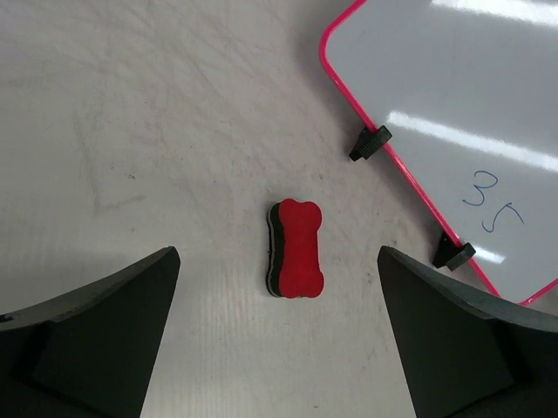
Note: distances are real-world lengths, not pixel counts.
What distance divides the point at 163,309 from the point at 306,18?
0.292 metres

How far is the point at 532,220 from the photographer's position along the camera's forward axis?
33.4 centimetres

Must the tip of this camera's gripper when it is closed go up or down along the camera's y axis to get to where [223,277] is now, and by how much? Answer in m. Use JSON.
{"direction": "down", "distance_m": 0.026}

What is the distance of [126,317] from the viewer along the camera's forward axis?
101 mm

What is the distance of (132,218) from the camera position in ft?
0.691

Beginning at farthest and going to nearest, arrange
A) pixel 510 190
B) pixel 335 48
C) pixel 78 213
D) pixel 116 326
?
pixel 510 190, pixel 335 48, pixel 78 213, pixel 116 326

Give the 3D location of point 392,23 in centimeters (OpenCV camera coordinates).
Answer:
(9.3, -15.8, 28.1)

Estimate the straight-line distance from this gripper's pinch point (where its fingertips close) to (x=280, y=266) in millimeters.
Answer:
94

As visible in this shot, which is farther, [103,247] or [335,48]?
[335,48]

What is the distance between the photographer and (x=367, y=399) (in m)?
0.280

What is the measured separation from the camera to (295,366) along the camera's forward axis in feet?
0.824

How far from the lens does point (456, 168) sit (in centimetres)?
31.6

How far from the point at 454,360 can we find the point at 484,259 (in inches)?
11.93

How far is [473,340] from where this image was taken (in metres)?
0.077

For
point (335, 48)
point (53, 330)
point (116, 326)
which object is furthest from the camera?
point (335, 48)

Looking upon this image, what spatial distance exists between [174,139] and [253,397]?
0.184 metres

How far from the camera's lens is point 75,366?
77 mm

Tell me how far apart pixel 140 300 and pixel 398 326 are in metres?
0.091

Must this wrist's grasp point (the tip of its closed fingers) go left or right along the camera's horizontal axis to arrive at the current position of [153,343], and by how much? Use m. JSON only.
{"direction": "left", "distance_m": 0.044}

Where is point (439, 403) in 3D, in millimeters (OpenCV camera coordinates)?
(44, 52, 93)

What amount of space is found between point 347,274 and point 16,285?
0.742ft

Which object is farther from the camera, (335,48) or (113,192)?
(335,48)

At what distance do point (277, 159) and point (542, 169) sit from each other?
0.256 metres

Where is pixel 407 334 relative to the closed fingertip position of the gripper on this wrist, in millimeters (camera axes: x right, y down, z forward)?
(45, 24, -34)

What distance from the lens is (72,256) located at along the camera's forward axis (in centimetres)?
19.1

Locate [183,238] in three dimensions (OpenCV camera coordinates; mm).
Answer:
(-64, 16, 225)

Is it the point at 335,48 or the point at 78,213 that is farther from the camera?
the point at 335,48
